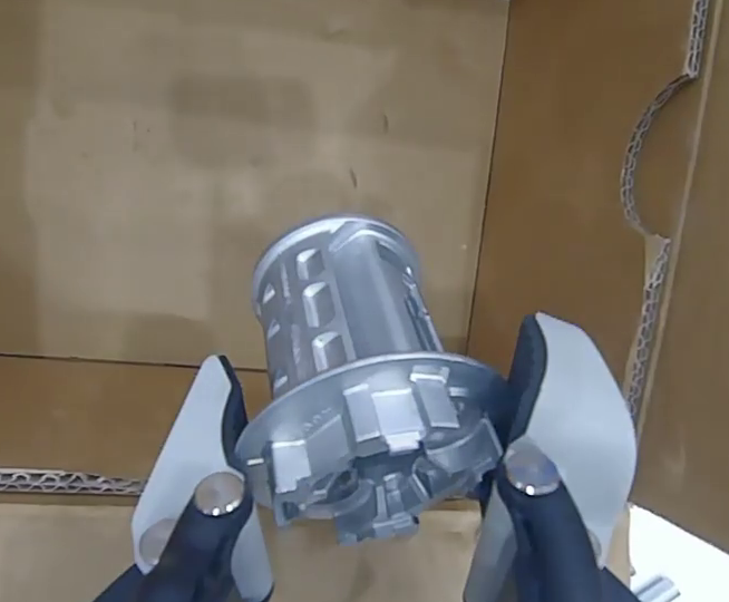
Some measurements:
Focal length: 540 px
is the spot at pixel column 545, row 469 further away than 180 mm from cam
No
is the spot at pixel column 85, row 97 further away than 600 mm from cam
No
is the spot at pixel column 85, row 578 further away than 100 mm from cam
Yes
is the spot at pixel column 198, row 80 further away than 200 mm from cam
Yes
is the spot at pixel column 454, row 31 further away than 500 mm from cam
No
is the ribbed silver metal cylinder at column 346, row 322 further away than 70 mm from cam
Yes
